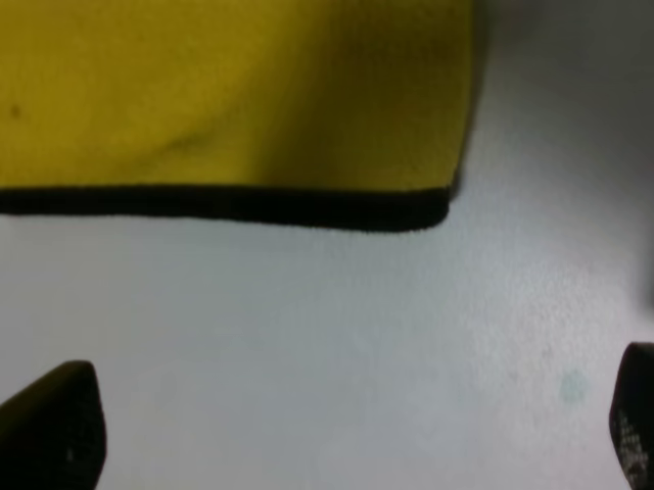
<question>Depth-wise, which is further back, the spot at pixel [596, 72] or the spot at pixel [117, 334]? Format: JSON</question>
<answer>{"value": "spot at pixel [117, 334]"}</answer>
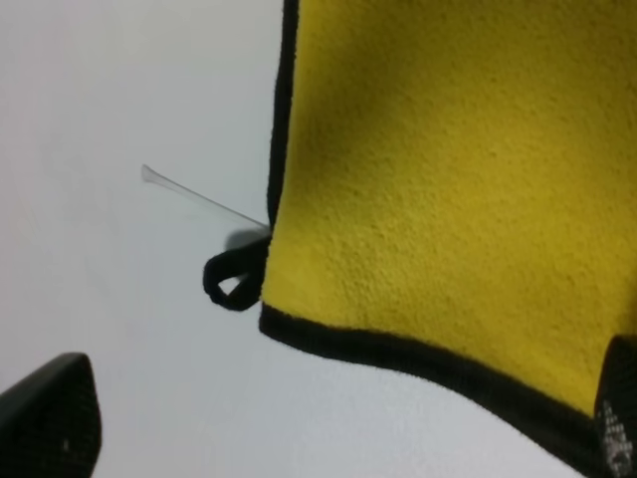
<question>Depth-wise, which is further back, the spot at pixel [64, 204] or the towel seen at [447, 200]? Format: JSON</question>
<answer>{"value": "spot at pixel [64, 204]"}</answer>
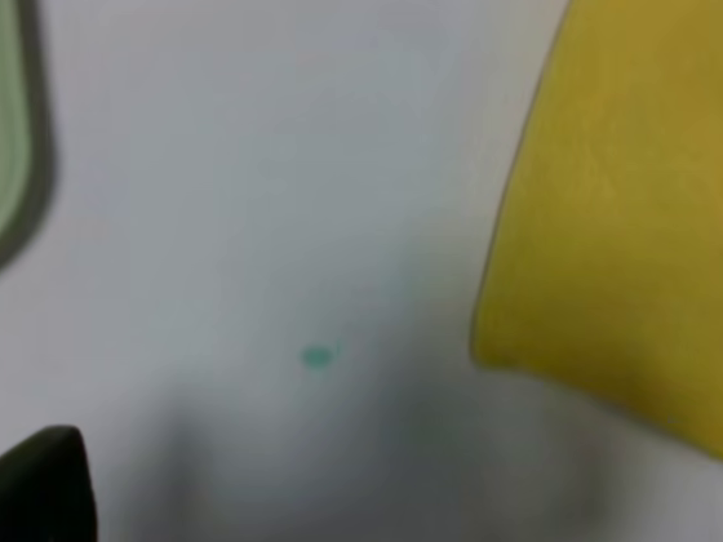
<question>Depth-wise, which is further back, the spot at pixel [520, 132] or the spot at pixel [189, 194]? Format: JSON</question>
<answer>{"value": "spot at pixel [520, 132]"}</answer>
